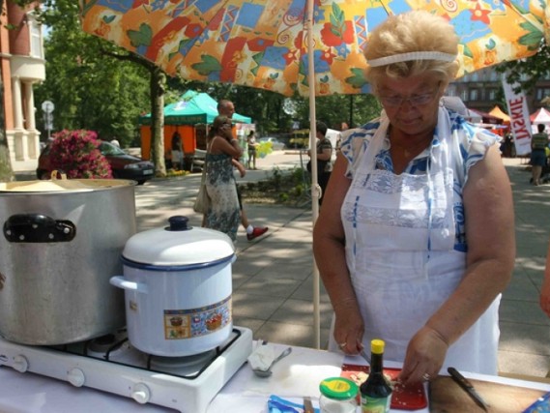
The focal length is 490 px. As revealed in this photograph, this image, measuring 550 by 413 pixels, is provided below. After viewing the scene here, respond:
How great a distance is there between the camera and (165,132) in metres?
20.4

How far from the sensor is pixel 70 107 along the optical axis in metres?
44.8

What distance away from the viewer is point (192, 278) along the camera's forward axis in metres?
1.24

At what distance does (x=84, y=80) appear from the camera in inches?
697

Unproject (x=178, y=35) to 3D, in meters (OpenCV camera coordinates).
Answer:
(-0.44, -0.77, 2.21)

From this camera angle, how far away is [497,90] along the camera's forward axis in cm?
7416

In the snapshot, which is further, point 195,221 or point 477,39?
point 195,221

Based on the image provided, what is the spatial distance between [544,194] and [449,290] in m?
11.6

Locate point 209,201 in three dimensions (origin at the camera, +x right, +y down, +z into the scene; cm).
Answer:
(-76, -6, 566)

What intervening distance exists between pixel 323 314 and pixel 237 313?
73 cm

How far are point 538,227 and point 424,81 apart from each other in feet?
23.9

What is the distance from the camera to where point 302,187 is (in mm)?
10917

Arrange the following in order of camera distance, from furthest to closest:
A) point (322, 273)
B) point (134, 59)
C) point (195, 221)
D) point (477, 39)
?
point (134, 59) > point (195, 221) > point (477, 39) > point (322, 273)

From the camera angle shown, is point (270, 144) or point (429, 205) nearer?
point (429, 205)

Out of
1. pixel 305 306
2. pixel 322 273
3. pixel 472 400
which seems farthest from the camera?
pixel 305 306

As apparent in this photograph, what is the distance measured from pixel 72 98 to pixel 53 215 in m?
38.9

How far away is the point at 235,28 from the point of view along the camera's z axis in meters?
2.24

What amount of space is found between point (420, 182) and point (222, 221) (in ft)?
14.0

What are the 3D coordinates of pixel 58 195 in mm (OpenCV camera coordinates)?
(-553, -27, 1240)

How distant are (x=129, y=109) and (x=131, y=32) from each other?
44.6 meters

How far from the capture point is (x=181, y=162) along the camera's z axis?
61.6 ft

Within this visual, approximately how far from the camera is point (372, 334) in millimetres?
1639

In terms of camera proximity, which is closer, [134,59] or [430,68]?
[430,68]
